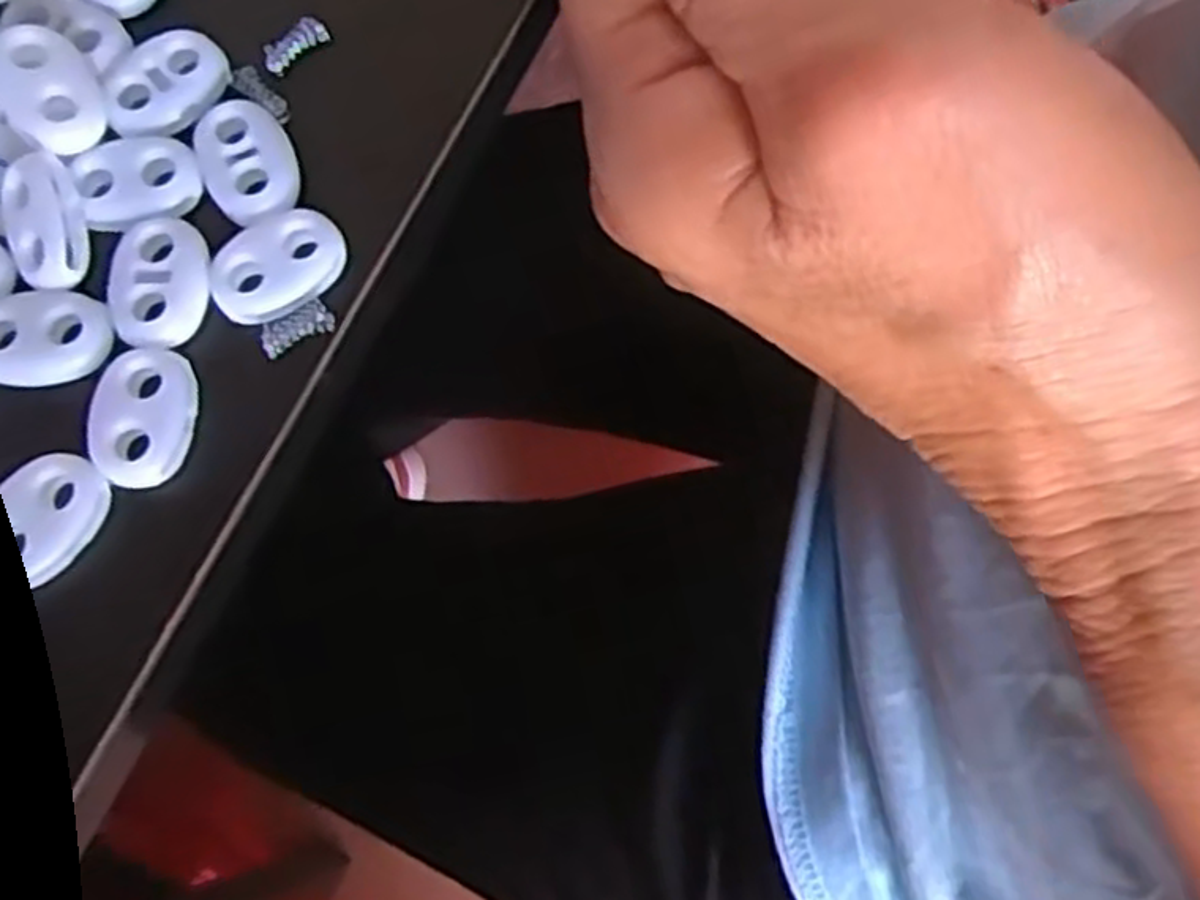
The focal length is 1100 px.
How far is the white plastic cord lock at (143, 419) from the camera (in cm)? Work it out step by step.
Edge pixels: (143, 348), (143, 489)
True size ~ 2.2 cm
Size in pixels = 489 - 348 = 141 px
Depth = focal length * true size / size in pixels = 1100 * 2.2 / 141 = 17.2 cm
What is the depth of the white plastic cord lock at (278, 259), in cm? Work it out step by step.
Edge pixels: (212, 298), (342, 233)
True size ~ 2.4 cm
Size in pixels = sqrt((342 - 212)**2 + (298 - 233)**2) = 145 px
Depth = focal length * true size / size in pixels = 1100 * 2.4 / 145 = 18.2 cm
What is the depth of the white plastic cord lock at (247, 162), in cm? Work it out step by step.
Edge pixels: (225, 101), (267, 216)
True size ~ 2.0 cm
Size in pixels = sqrt((267 - 225)**2 + (216 - 101)**2) = 122 px
Depth = focal length * true size / size in pixels = 1100 * 2.0 / 122 = 18.0 cm
